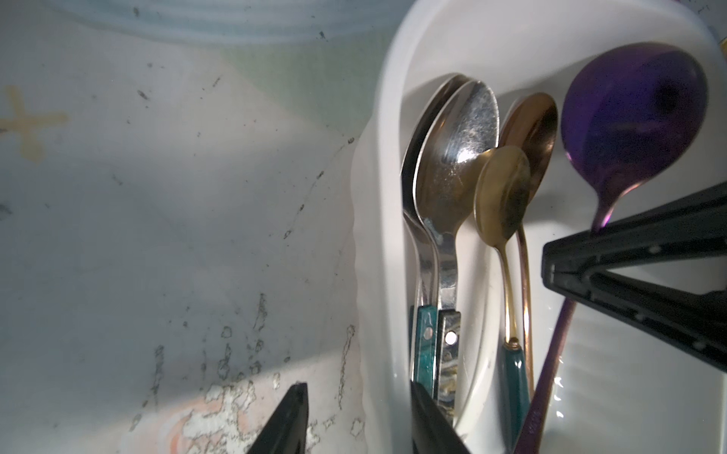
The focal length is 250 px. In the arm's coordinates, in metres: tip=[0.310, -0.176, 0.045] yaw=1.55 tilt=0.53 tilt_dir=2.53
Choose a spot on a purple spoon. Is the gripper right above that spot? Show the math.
Purple spoon: pixel (629, 114)
Spot straight below the gripper: (335, 345)
Error right in the picture ~ 0.087 m
Error up in the picture ~ 0.091 m
Picture right, in the arm's axes = (cos(yaw), sin(yaw)) = (cos(1.55), sin(1.55)) = (0.021, 1.000)
Picture up, in the arm's axes = (-sin(yaw), cos(yaw)) = (-1.000, 0.021)
Move = error right * picture right + error up * picture up = 0.087 * (0.021, 1.000) + 0.091 * (-1.000, 0.021) = (-0.089, 0.089) m
Goal = tip + move = (0.310, -0.176) + (-0.089, 0.089) = (0.221, -0.087) m
Distance to move = sqrt((-0.089)**2 + 0.089**2) = 0.126 m
Lined up (within 0.02 m)? 0.126 >= 0.02, so no
